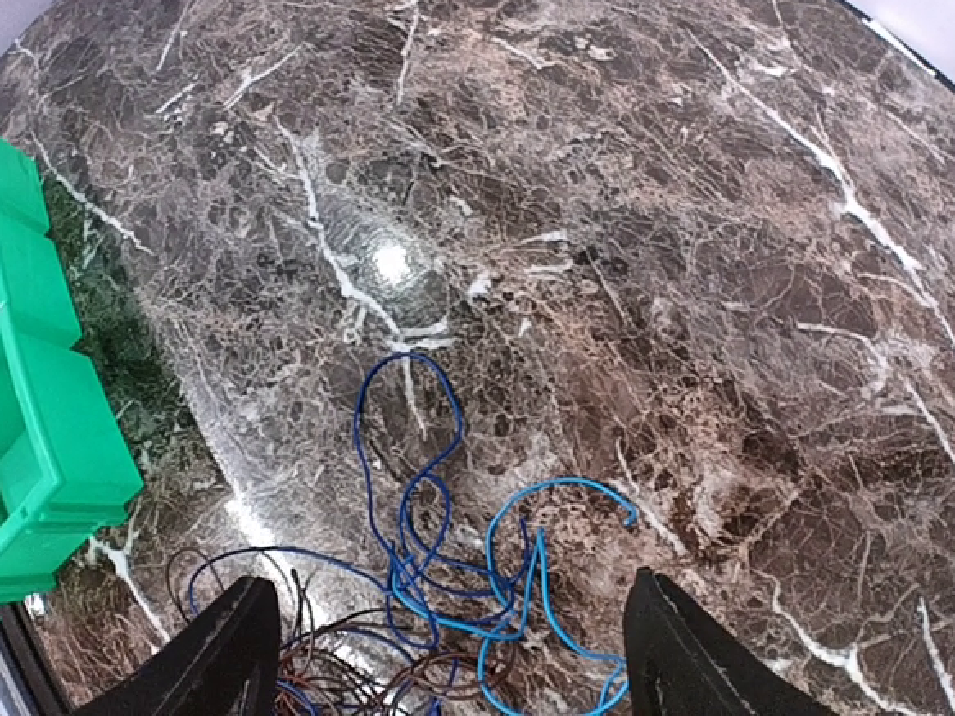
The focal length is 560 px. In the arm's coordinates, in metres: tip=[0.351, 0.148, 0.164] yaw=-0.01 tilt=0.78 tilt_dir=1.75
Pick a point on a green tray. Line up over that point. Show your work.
Green tray: at (9, 346)
Spot straight below the gripper: (518, 545)
Error right in the picture ≈ -0.259 m
Error up in the picture ≈ 0.085 m
Picture right, in the arm's axes = (cos(yaw), sin(yaw)) = (cos(-0.01), sin(-0.01)) = (1.000, -0.010)
Picture up, in the arm's axes = (-sin(yaw), cos(yaw)) = (0.010, 1.000)
Move = error right * picture right + error up * picture up = -0.259 * (1.000, -0.010) + 0.085 * (0.010, 1.000) = (-0.258, 0.088) m
Target = tip + move = (0.351, 0.148) + (-0.258, 0.088) = (0.093, 0.236) m
Distance to move = sqrt((-0.258)^2 + 0.088^2) = 0.273 m
Lined up to begin with (within 0.02 m)? 0.273 >= 0.02, so no
